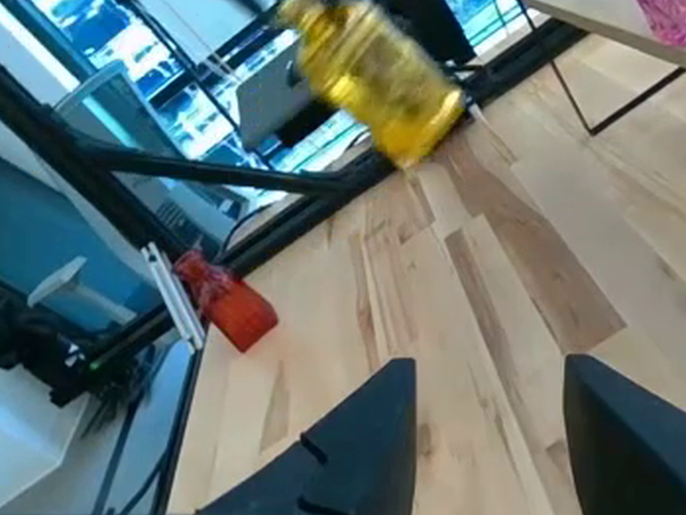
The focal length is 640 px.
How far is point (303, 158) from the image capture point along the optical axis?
1.11 metres

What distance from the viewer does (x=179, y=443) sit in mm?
643

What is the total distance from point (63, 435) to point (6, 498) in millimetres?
358

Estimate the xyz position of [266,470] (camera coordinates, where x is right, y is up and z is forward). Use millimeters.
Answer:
(-8, -22, 68)

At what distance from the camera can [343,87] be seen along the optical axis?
41.1 centimetres

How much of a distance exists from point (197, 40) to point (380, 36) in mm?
3395

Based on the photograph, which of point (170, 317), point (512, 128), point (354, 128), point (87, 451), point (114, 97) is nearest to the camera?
point (512, 128)

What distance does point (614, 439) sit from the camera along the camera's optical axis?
0.08 meters

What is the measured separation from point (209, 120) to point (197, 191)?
5.624 ft

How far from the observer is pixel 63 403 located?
37.50 inches

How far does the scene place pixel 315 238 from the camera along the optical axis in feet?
2.64

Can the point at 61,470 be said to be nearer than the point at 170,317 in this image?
No

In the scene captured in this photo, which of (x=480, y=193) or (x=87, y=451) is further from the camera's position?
(x=87, y=451)

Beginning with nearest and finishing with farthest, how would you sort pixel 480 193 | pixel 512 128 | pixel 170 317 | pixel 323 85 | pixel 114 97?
pixel 323 85, pixel 480 193, pixel 512 128, pixel 170 317, pixel 114 97

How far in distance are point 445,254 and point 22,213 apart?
328.9 cm

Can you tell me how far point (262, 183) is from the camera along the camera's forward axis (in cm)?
80.4

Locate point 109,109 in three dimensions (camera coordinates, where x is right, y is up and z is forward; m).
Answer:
(-0.673, 0.433, 1.987)

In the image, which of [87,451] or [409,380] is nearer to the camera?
[409,380]

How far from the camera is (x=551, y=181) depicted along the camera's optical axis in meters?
0.55

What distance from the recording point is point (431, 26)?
3.706 ft

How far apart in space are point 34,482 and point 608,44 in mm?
3365

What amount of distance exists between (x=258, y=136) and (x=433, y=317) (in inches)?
29.10

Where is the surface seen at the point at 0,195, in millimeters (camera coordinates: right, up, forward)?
(-1662, 301, 3399)
